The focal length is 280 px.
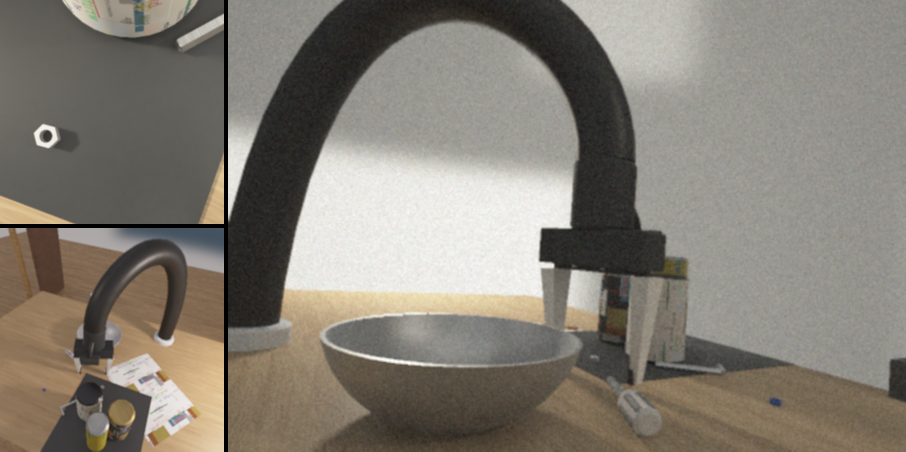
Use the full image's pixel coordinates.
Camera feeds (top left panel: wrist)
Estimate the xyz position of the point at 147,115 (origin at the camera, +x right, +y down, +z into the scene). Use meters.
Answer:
(0.017, 0.002, 0.133)

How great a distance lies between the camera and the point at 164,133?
0.432 ft

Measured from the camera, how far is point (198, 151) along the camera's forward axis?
0.129 m

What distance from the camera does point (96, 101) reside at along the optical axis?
13.6 cm

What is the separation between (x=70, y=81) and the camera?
0.139m

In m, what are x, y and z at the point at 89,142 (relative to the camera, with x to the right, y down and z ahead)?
(-0.011, 0.015, 0.135)

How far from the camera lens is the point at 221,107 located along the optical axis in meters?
0.130

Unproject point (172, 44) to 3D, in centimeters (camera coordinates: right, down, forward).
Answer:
(2.9, -3.3, 13.5)

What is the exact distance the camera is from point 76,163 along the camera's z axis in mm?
135

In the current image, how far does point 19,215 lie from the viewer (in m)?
0.137

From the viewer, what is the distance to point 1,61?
0.143 meters

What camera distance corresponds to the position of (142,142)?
132 mm
